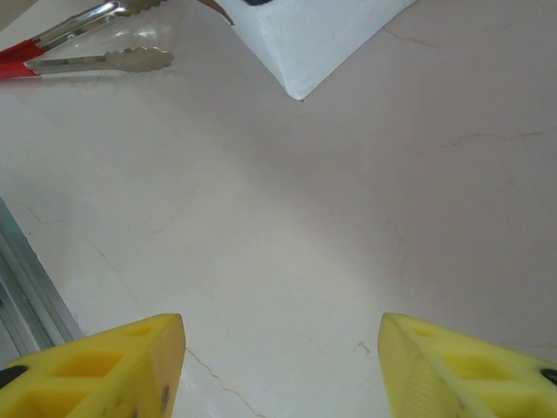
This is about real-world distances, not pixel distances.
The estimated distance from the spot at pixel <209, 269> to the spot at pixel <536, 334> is 0.250m.
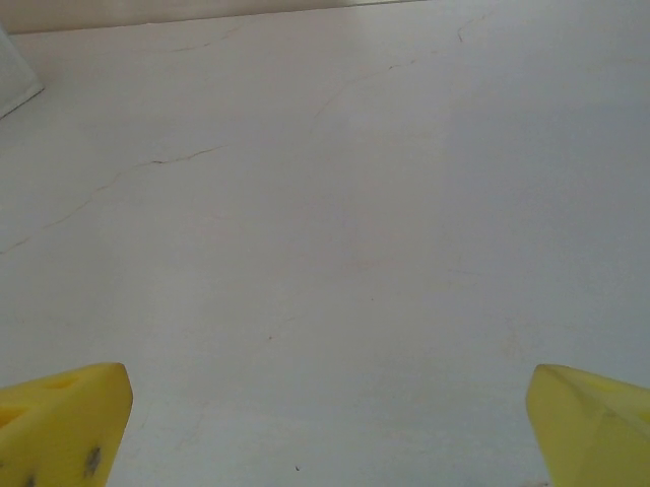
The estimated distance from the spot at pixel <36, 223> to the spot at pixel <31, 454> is 0.236m.
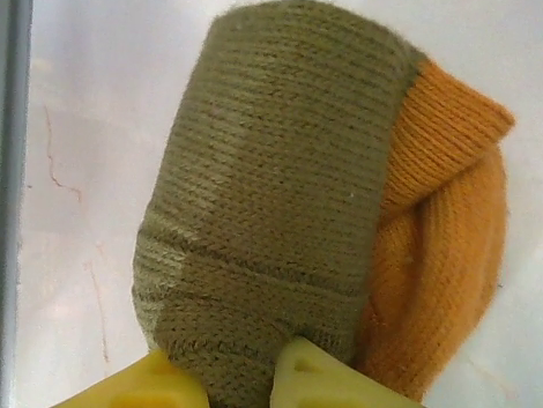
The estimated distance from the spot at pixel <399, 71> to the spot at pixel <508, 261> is 0.045m.
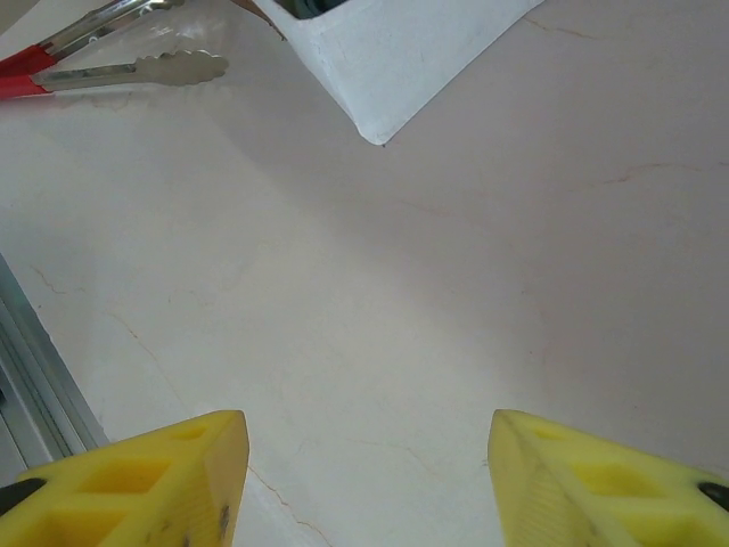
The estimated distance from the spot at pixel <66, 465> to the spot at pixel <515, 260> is 0.244m.
